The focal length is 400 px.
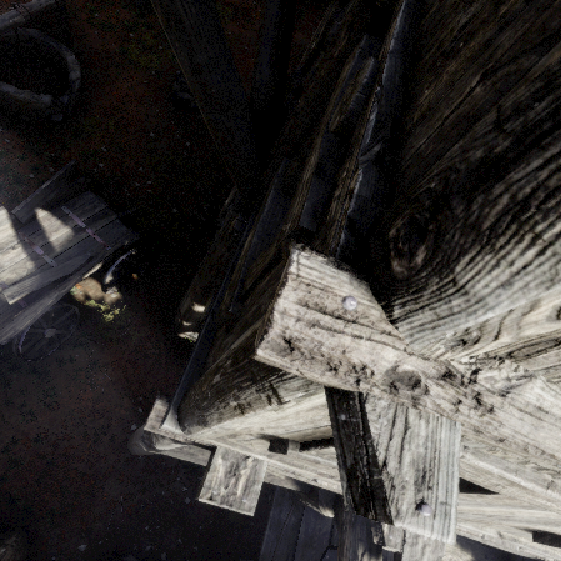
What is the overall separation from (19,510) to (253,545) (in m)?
4.01

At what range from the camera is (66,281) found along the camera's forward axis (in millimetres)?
7451

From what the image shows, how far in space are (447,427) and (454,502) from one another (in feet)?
0.52

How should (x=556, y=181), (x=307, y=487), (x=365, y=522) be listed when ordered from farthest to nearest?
(x=307, y=487) > (x=365, y=522) > (x=556, y=181)

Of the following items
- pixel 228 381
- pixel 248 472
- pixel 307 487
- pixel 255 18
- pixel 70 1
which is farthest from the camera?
pixel 255 18

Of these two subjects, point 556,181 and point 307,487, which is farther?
point 307,487

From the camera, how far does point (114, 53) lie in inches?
411

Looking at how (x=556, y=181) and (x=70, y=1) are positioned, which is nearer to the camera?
(x=556, y=181)

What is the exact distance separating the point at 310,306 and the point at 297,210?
100 centimetres

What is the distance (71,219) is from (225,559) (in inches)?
277

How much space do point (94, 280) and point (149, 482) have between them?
412 cm

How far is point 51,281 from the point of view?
7.46 metres

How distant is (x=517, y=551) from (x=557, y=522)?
1.89 metres

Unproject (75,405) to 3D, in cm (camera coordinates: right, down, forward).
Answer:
(-376, 230, 785)

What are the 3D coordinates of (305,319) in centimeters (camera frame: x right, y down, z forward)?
(6, 8, 87)

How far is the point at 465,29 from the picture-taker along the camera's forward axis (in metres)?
1.08

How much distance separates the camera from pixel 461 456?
166cm

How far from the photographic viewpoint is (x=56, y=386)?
309 inches

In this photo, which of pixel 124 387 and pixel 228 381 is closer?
pixel 228 381

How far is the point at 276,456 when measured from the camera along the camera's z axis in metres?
3.42

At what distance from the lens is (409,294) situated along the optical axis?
0.84 metres

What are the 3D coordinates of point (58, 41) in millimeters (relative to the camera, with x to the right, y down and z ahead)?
(-5025, -5467, 9363)

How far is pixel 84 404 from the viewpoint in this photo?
25.9ft
